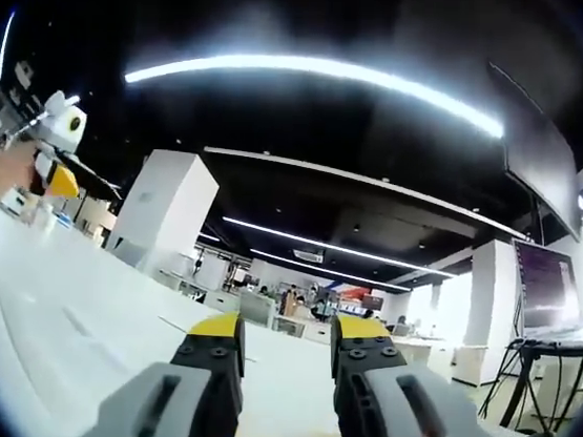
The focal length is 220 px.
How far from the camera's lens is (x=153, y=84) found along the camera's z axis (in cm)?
220.4

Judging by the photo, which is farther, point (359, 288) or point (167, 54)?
point (359, 288)

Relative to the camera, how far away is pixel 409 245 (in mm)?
4272

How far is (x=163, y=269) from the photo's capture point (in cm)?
270.6

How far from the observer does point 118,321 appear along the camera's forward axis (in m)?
0.301

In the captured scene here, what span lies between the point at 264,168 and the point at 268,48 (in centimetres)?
197.0

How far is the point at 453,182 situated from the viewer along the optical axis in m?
2.465

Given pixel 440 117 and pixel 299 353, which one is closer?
pixel 299 353

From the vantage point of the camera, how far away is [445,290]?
466.6 centimetres

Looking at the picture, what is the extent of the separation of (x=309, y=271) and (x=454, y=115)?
4.387 metres

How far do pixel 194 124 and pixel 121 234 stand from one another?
6.898ft

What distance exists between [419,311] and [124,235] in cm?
655.8

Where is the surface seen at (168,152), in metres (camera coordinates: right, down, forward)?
(-2.186, -1.178, 3.395)

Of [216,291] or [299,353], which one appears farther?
[216,291]

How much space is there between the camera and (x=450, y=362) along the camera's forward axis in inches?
75.17

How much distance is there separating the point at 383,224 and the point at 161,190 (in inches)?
153.30

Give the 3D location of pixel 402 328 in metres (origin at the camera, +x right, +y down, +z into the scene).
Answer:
(2.470, 2.418, 4.017)

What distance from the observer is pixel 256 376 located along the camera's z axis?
35.0 centimetres

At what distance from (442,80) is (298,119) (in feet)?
5.544

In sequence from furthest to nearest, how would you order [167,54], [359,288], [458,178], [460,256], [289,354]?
1. [359,288]
2. [460,256]
3. [458,178]
4. [167,54]
5. [289,354]

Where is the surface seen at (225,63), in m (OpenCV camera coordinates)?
(-0.651, -1.545, 1.737)

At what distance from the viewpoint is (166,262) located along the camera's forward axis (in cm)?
300.0

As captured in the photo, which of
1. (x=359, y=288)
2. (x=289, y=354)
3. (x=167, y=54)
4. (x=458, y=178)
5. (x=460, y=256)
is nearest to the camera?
(x=289, y=354)
